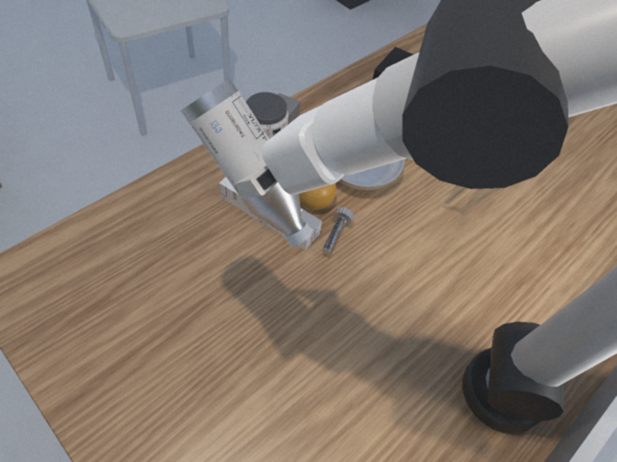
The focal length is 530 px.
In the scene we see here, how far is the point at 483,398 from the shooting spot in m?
0.781

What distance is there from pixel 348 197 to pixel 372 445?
463 mm

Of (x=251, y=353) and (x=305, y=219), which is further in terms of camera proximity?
(x=305, y=219)

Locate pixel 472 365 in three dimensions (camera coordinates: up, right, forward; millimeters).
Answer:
(-207, 252, 811)

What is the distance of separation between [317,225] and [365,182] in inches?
7.03

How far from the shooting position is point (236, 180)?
0.554 m

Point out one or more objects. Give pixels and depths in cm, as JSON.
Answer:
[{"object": "bolt", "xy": [340, 221], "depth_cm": 96.4}, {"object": "bottle", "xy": [244, 156], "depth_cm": 54.0}]

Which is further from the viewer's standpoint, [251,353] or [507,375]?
[251,353]

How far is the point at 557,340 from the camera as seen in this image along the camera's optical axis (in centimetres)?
63.2

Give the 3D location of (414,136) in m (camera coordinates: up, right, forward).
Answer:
(0.060, 0.068, 0.337)

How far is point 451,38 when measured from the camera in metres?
0.318

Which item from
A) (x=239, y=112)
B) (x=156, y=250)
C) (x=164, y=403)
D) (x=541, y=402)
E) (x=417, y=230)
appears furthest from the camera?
(x=417, y=230)

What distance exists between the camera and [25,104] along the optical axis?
2185mm

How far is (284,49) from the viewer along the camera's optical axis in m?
2.543

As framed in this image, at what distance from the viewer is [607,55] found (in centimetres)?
29.2

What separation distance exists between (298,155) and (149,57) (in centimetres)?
222.7

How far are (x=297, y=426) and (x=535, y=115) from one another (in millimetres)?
603

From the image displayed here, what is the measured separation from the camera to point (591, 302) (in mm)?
578
